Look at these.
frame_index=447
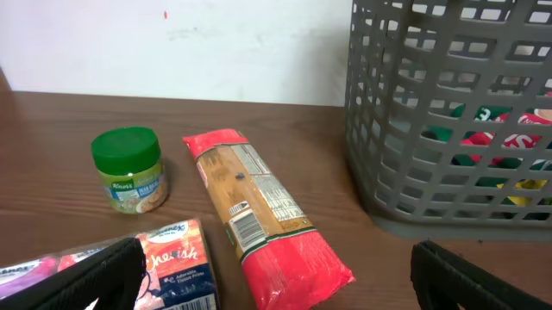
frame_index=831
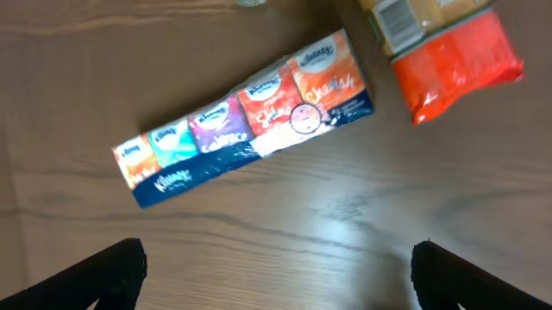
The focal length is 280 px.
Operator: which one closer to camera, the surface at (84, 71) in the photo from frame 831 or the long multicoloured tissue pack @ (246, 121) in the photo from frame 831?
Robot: long multicoloured tissue pack @ (246, 121) in the photo from frame 831
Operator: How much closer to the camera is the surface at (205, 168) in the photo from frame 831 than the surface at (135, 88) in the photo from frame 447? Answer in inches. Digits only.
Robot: 13.1
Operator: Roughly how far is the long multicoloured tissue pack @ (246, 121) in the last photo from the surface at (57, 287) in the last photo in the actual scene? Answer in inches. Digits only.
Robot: 8.0
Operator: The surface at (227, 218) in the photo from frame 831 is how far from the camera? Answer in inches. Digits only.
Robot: 13.4
